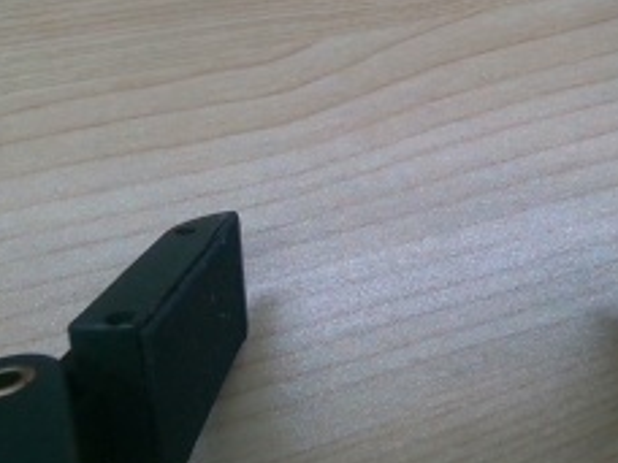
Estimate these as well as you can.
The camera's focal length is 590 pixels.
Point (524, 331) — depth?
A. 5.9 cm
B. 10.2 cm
B

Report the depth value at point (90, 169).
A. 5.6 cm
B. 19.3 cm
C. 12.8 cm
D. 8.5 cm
C

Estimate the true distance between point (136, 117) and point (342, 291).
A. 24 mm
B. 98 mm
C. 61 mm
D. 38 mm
C

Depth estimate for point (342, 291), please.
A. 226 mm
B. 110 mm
B

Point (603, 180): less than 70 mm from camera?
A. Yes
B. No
B

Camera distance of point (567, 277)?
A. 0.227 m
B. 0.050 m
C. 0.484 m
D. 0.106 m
D

